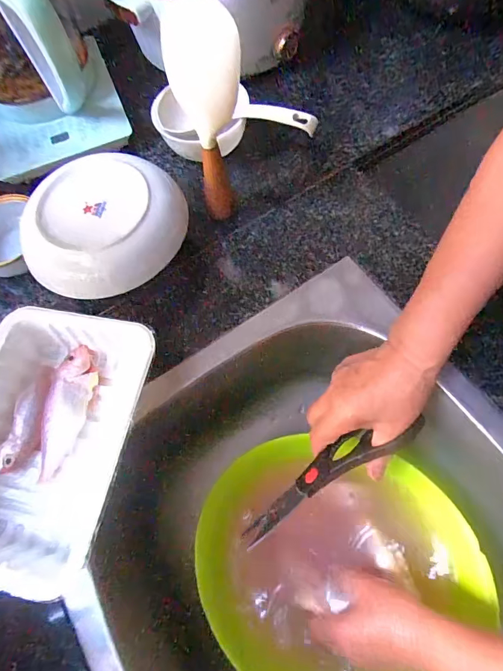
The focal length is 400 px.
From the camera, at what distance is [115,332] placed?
1.261ft

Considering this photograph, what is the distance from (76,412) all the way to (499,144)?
1.407 feet

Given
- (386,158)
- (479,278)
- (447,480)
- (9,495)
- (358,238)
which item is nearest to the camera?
(479,278)

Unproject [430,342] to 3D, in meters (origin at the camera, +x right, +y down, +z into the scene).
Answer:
(0.145, 0.006, 0.322)

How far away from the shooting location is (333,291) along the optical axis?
1.424ft

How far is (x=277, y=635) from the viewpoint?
40.4 cm

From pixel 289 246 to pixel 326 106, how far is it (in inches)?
11.27

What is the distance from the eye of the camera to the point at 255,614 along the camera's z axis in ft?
1.362

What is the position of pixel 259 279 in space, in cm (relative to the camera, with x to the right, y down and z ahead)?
(0.8, -6.2, 44.5)

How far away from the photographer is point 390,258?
444 mm

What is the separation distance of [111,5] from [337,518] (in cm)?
67.0

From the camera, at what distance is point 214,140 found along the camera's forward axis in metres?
0.391

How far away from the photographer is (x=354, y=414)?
34.8 cm

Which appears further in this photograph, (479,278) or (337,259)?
(337,259)

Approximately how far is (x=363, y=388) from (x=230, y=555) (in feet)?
0.823

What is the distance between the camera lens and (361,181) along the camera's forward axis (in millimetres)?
494

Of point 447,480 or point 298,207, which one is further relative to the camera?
point 298,207

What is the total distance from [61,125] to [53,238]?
0.803 ft

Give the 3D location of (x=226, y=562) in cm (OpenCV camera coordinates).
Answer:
(-2.8, 25.0, 43.7)

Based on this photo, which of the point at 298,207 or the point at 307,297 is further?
the point at 298,207

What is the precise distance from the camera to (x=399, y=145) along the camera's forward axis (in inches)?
20.29

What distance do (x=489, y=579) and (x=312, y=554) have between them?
6.71 inches

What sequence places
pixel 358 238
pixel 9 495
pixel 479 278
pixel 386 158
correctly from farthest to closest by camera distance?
pixel 386 158 → pixel 358 238 → pixel 9 495 → pixel 479 278
